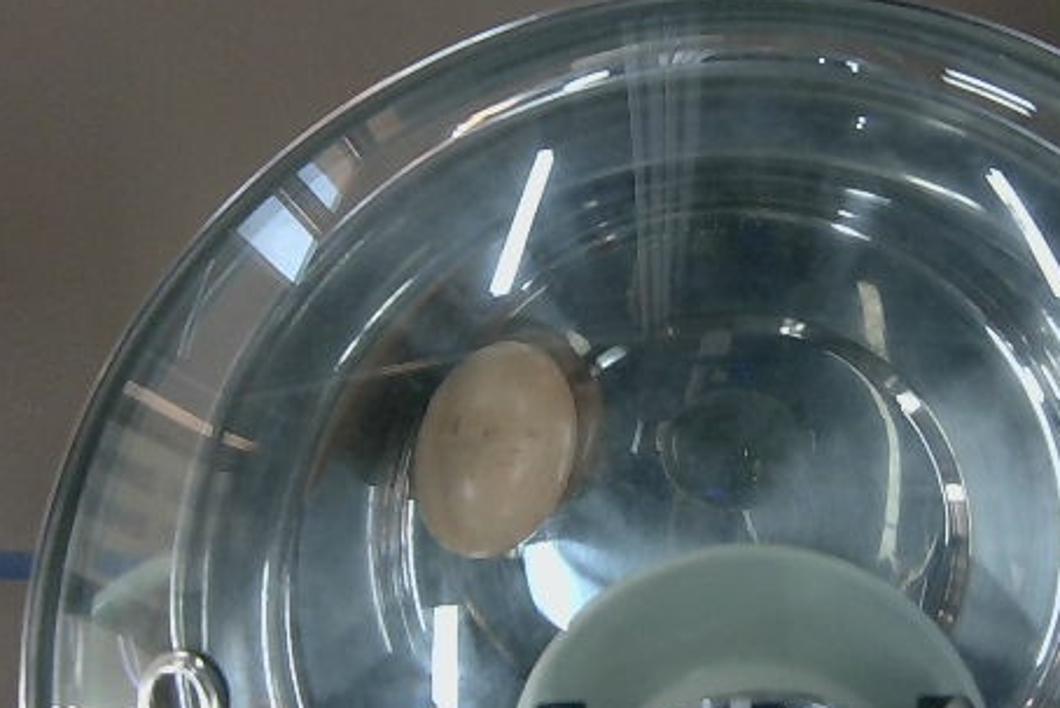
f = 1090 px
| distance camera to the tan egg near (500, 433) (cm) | 27.1 |
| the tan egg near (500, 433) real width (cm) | 4.2 |
